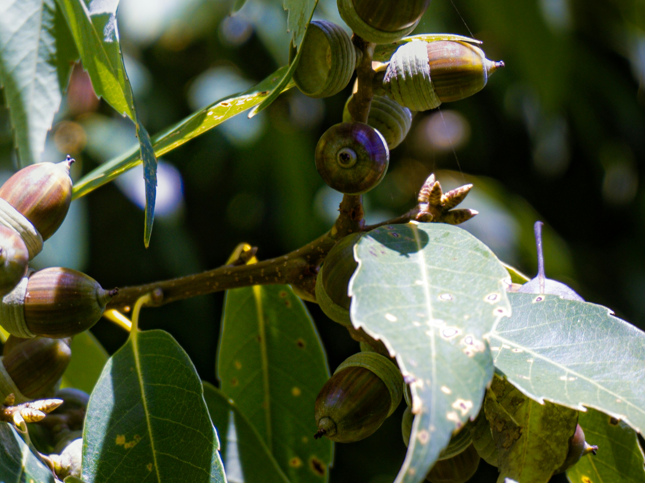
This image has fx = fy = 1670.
Ranking pixel (298, 365) and pixel (557, 350) by depth, the farther comes out as pixel (298, 365).
Taking depth into account, the acorn seen at (436, 70) and pixel (557, 350) are 52 millimeters apart.
The range from the camera to the acorn seen at (436, 70) is 267 millimeters.
